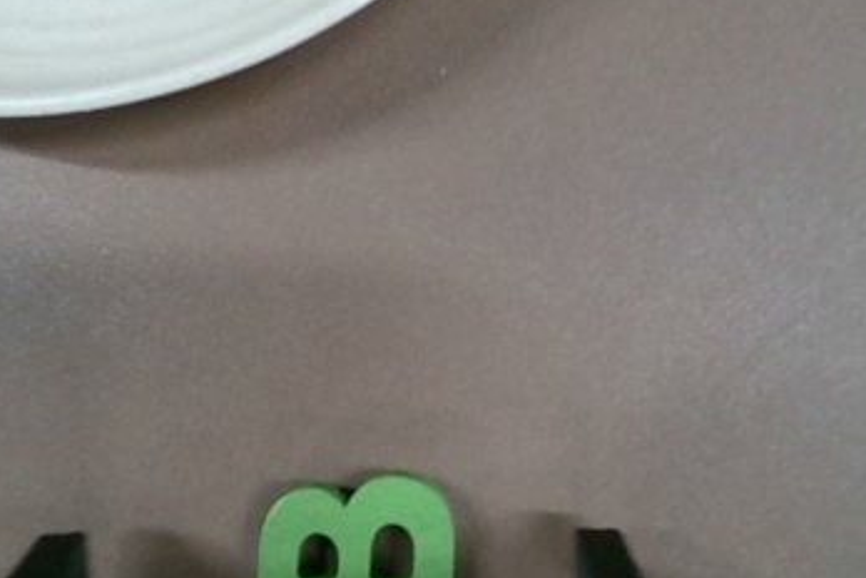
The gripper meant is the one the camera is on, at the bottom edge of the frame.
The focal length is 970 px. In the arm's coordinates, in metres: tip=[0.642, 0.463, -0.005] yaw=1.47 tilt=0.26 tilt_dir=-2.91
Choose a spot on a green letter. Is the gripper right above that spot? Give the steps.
Green letter: pixel (357, 561)
Going straight down, the gripper lands at: (331, 561)
Offset right in the picture ≈ 0.006 m
Offset up in the picture ≈ 0.003 m
Picture right, in the arm's axes = (cos(yaw), sin(yaw)) = (cos(1.47), sin(1.47)) = (0.101, 0.995)
Picture up, in the arm's axes = (-sin(yaw), cos(yaw)) = (-0.995, 0.101)
Move = offset right × picture right + offset up × picture up = 0.006 × (0.101, 0.995) + 0.003 × (-0.995, 0.101) = (-0.002, 0.006) m
New position = tip + move = (0.642, 0.463) + (-0.002, 0.006) = (0.640, 0.469) m
Length of the move = √((-0.002)² + 0.006²) = 0.006 m
Lined up (within 0.02 m)? 0.006 < 0.02, so yes
